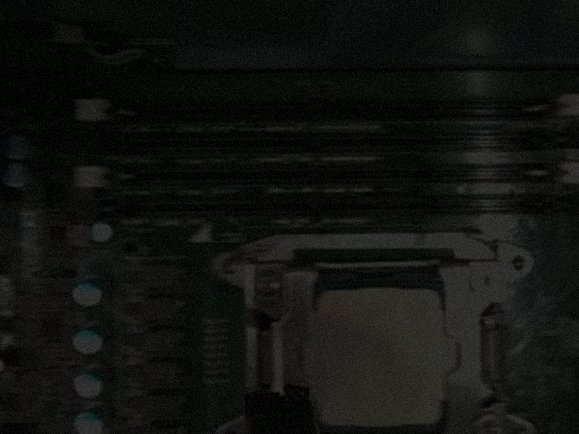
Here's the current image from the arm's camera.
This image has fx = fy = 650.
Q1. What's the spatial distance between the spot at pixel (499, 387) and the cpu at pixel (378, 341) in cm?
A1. 4.2cm

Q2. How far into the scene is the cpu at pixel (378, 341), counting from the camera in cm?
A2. 20.9cm

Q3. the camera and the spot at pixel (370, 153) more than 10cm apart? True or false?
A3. true

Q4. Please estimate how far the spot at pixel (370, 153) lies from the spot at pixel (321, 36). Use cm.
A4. 5.1cm

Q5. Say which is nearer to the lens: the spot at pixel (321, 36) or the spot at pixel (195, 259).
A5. the spot at pixel (321, 36)

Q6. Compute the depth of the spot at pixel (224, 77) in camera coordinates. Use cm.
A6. 20.9cm

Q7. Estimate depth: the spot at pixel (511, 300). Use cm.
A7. 22.0cm

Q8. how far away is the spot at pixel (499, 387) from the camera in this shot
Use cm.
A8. 21.6cm

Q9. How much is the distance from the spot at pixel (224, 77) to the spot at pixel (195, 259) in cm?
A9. 6.0cm

